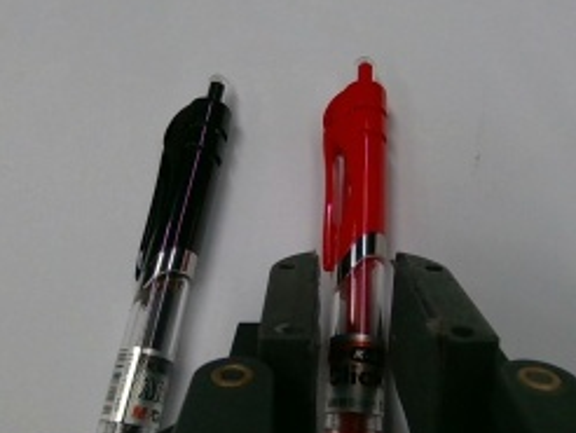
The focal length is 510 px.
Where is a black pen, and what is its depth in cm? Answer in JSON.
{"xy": [172, 244], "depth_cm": 11.8}
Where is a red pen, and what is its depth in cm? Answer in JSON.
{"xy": [352, 188], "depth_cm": 12.0}
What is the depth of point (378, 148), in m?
0.124
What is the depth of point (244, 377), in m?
0.067
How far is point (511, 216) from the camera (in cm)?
12.2
